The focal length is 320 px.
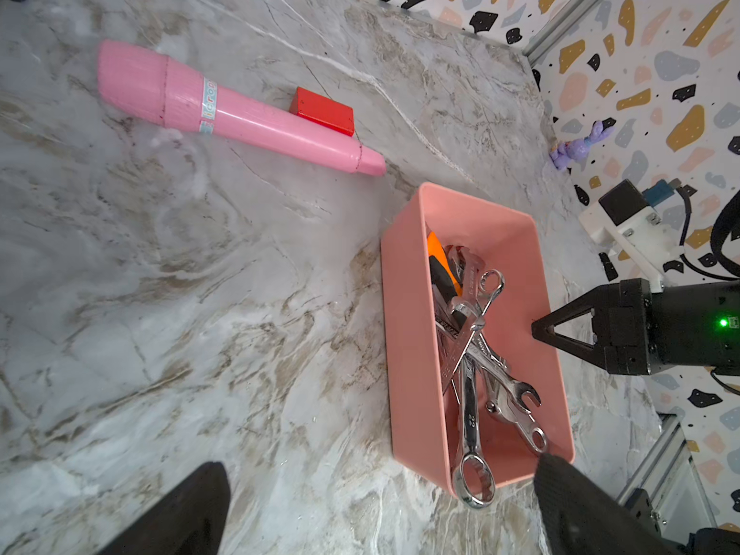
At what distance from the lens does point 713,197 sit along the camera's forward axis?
1.656 ft

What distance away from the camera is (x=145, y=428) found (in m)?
0.21

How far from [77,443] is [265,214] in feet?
0.62

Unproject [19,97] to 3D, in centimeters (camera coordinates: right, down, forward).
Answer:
(-22.8, -11.0, 22.6)

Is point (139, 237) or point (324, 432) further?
point (324, 432)

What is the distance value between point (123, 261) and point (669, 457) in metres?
0.81

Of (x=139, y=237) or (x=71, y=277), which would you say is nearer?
(x=71, y=277)

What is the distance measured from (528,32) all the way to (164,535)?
2.704 ft

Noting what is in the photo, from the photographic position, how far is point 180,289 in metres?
0.24

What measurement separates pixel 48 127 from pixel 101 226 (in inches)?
2.73

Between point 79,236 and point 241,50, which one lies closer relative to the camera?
point 79,236

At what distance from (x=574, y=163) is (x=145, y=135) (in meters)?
0.72

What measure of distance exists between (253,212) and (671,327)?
0.34 metres

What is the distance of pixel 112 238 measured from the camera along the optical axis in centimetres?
23.0

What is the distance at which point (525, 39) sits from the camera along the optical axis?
2.108 ft

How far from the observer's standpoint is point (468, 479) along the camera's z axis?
22.4 cm

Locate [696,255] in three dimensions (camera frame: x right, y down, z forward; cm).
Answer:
(56.0, -3.4, 52.9)

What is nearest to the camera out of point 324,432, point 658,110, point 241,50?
point 324,432

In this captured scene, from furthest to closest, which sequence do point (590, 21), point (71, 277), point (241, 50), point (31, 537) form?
point (590, 21) > point (241, 50) > point (71, 277) > point (31, 537)

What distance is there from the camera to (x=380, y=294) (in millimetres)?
325

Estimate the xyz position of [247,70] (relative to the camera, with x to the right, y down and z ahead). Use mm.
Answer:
(-114, -180, 315)

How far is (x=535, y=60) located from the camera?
676mm

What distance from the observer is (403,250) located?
0.29m
